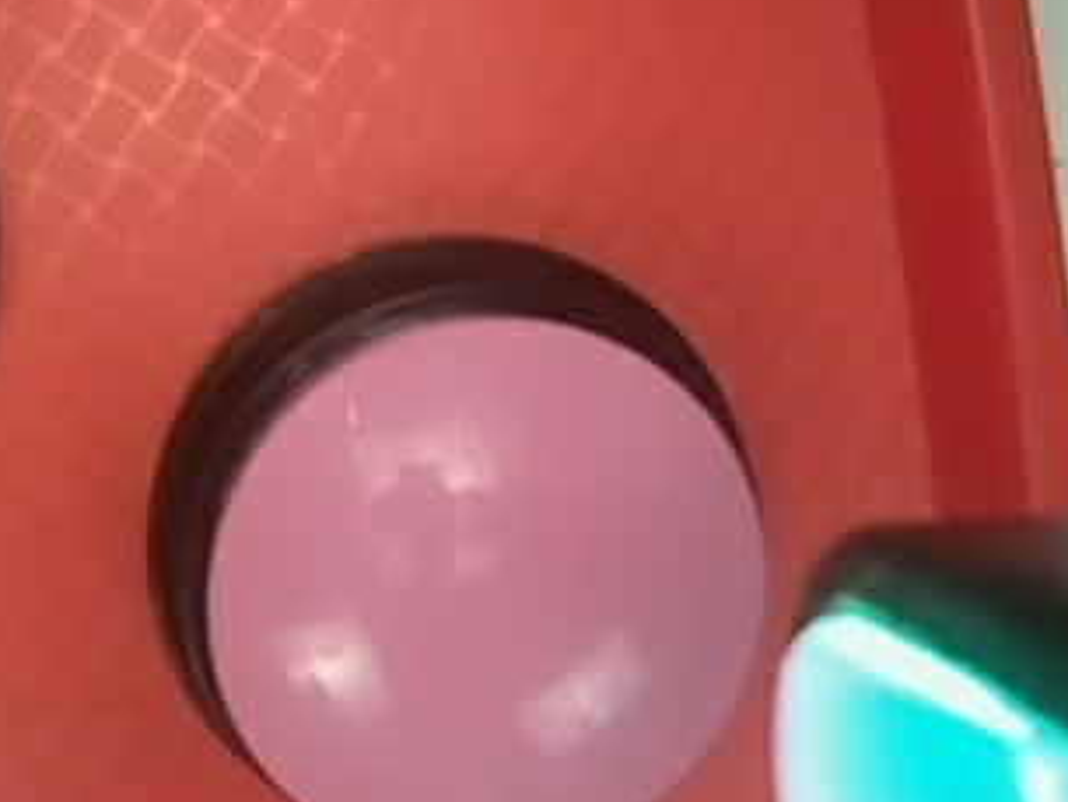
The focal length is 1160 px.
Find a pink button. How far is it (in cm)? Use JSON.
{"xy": [484, 562], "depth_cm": 14.0}
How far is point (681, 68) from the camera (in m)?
0.177
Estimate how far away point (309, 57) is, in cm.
17.0
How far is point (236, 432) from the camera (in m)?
0.146
